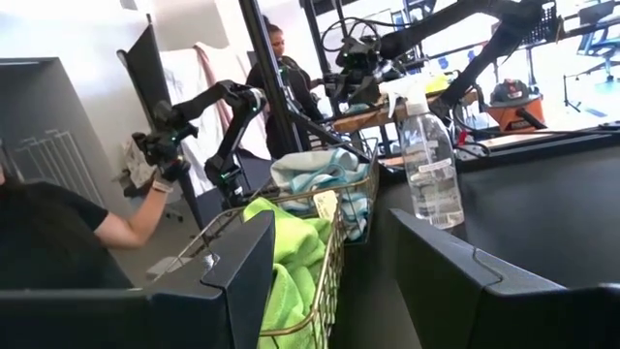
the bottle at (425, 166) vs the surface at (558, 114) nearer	The bottle at (425, 166)
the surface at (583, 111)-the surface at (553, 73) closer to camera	The surface at (583, 111)
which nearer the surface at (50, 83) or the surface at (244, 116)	The surface at (244, 116)
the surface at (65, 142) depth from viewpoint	404 cm
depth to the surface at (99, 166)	406 cm
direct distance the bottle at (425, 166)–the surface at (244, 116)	54 cm
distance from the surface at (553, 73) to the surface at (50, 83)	620 cm
